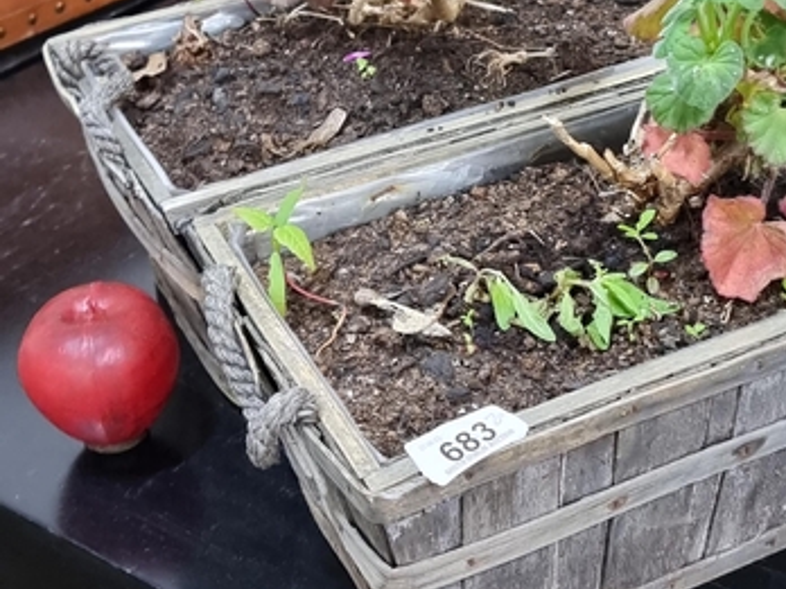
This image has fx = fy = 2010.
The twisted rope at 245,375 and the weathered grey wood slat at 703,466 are 20.5 cm apart.
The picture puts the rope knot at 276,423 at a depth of 83.0 cm.
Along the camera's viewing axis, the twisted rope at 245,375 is 87.1 cm out.
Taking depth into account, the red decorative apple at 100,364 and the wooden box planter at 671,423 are 29.0 cm apart.
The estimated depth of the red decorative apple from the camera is 96.6 cm.
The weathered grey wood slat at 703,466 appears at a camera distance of 88.6 cm.
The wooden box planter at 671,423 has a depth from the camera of 86.1 cm.
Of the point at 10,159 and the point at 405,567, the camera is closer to the point at 405,567.
